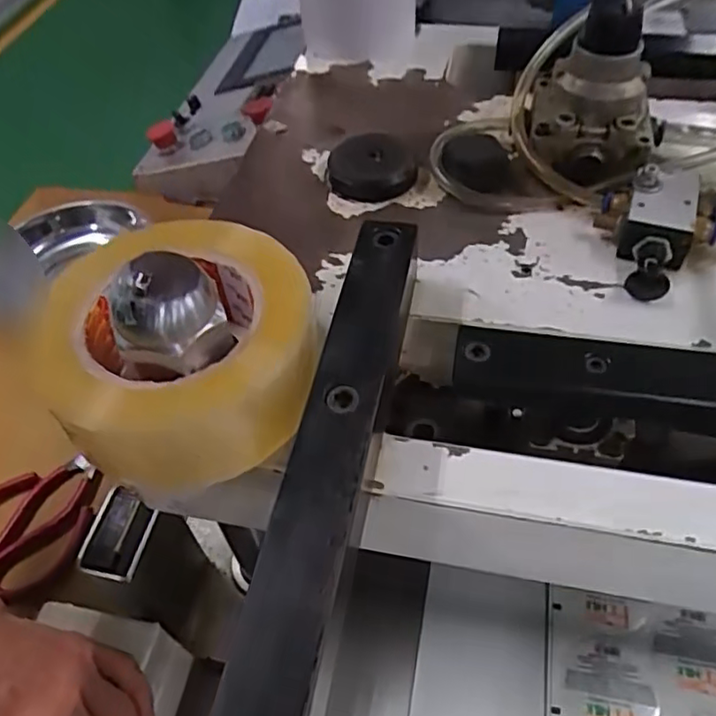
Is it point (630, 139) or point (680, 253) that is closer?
point (680, 253)

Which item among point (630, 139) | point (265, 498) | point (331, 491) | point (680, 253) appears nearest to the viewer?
point (331, 491)

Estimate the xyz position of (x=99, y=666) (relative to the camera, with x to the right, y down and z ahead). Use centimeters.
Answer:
(-14.6, 17.5, 35.3)

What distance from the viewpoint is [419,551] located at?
308 mm

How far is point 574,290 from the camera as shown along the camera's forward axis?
0.345 m

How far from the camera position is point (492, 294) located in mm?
343

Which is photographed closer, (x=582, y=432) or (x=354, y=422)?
(x=354, y=422)

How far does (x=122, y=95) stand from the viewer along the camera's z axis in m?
0.916

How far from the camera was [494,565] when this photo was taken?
30.4 cm

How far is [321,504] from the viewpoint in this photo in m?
0.228

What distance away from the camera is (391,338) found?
30.3 cm

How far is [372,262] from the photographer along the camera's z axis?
312 mm

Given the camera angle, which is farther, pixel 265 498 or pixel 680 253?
pixel 680 253

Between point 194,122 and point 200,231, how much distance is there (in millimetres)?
621

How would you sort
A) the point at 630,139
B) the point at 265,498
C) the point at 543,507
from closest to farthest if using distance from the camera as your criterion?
1. the point at 543,507
2. the point at 265,498
3. the point at 630,139

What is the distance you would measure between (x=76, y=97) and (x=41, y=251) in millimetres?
380

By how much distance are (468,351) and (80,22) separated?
0.947 metres

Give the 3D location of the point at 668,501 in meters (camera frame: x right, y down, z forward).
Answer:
(0.131, 0.061, 0.263)

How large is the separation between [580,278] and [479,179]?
0.306 feet

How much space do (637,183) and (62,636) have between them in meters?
0.426

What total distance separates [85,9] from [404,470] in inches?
38.30

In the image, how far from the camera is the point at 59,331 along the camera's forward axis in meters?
0.276

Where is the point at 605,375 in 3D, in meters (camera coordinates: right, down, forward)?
(0.109, 0.008, 0.276)
